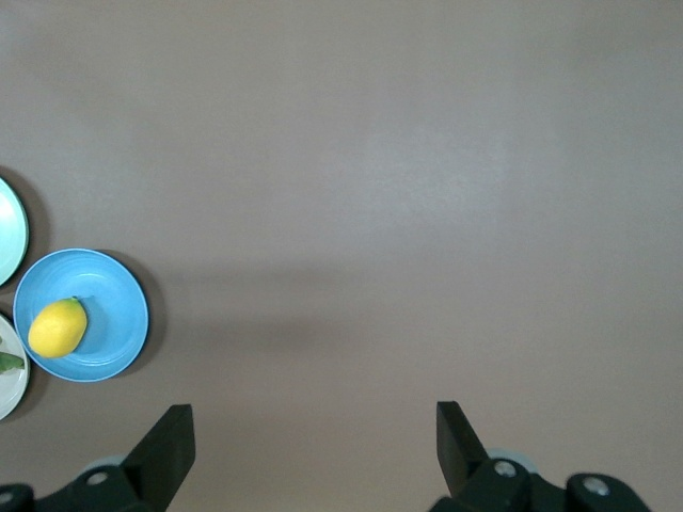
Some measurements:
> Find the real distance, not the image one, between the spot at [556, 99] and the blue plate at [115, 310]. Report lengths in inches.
27.6 inches
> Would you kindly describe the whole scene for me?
A plain, greyish-beige surface fills most of the view, with a few round dishes grouped at the left edge. The blue dish holds a yellow lemon, a pale dish below it holds something green, and a turquoise dish above is only partly in view. Two black gripper fingers reach in from the bottom of the photo.
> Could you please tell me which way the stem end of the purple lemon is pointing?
The lemon is actually yellow rather than purple, and its pointed end faces towards the top right.
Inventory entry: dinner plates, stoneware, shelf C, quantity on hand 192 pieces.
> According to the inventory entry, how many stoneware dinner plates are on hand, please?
The entry lists 192 pieces on hand.
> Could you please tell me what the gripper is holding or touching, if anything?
The gripper doesn't appear to be holding or touching anything, as its fingers are open with nothing between them.
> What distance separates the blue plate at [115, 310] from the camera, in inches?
23.9 inches
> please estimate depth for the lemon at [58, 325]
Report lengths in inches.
21.8 inches
